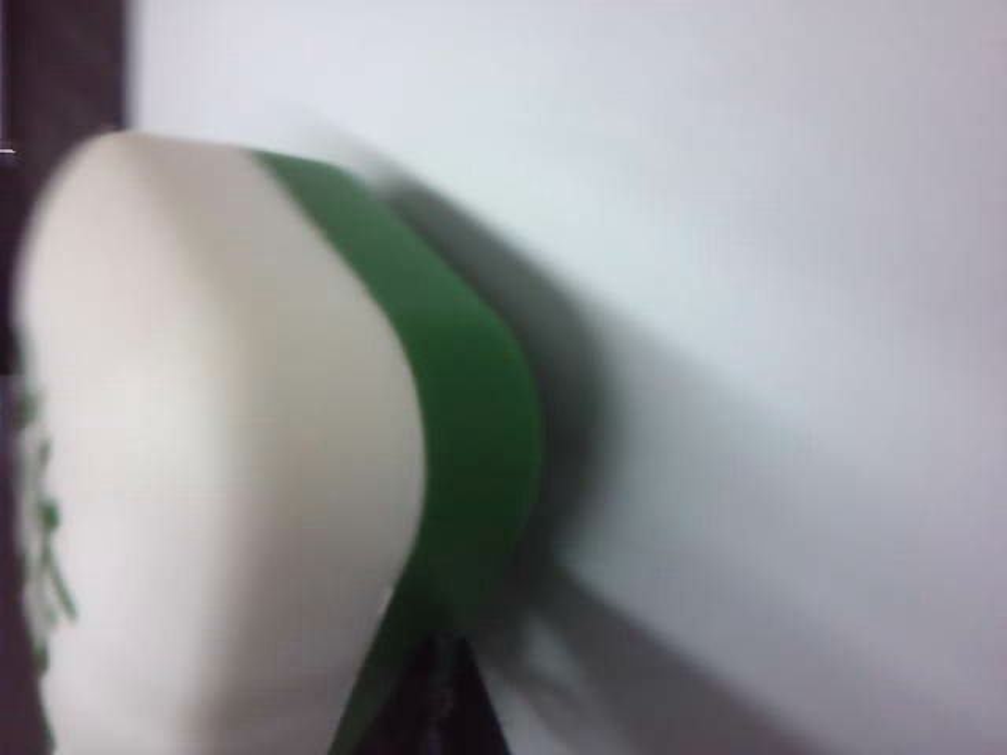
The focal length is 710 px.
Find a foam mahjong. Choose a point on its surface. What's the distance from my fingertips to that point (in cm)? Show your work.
Where the fingertips would meet: at (445, 653), depth ≈ 9.6 cm
Foam mahjong: at (222, 456), depth ≈ 7.3 cm
Forward = object depth - fingertip depth = 7.3 - 9.6 = -2.3 cm
Right of the fingertips ≈ -2.1 cm
Down from the fingertips ≈ -2.9 cm
Straight-line distance = √(forward² + right² + down²) = √((-2.3)² + (-2.1)² + (-2.9)²) = 4.3 cm
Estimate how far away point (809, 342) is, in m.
0.084
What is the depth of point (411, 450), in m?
0.082
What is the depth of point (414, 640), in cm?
9.4
